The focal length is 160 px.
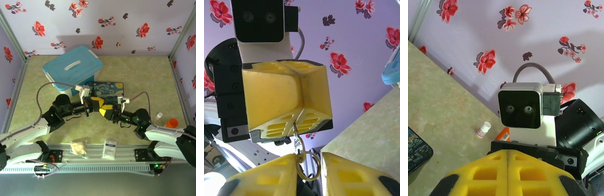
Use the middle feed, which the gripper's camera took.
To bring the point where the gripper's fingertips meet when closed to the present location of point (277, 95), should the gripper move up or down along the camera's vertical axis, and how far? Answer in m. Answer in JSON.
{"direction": "up", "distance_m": 0.038}

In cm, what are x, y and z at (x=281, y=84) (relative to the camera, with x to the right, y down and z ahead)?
(-0.9, -0.6, 7.3)

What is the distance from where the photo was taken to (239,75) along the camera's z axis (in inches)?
5.31

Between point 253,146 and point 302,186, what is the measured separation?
16.9cm

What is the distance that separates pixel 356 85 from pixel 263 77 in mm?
708

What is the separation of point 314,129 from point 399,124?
1.433ft

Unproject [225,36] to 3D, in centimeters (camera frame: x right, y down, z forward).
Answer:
(-32.4, -26.2, 67.7)

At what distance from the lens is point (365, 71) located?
0.72 metres

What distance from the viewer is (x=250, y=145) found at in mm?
422

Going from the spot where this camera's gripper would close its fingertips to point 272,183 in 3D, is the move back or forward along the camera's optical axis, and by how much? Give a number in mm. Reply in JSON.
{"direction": "back", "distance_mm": 25}

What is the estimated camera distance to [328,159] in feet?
0.26

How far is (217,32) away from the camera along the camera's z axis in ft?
2.21

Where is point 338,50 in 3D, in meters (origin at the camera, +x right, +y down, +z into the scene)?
(0.166, -0.213, 0.714)

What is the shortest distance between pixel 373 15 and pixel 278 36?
723 millimetres

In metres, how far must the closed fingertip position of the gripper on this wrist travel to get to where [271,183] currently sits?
0.03

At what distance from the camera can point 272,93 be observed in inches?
3.00

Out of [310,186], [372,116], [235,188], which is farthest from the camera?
[372,116]

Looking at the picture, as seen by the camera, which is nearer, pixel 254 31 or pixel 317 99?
pixel 317 99

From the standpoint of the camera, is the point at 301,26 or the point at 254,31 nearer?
the point at 254,31

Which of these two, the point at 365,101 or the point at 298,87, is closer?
the point at 298,87

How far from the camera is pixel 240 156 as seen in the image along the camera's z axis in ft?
1.36

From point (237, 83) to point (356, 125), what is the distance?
579 millimetres

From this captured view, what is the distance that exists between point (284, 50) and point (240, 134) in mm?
87

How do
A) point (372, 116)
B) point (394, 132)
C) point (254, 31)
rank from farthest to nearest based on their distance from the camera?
point (372, 116)
point (394, 132)
point (254, 31)

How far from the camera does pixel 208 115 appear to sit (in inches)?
14.79

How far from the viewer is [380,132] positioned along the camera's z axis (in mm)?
486

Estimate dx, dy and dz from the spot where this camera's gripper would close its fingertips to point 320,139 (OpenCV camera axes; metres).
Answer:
(0.085, 0.158, 0.661)
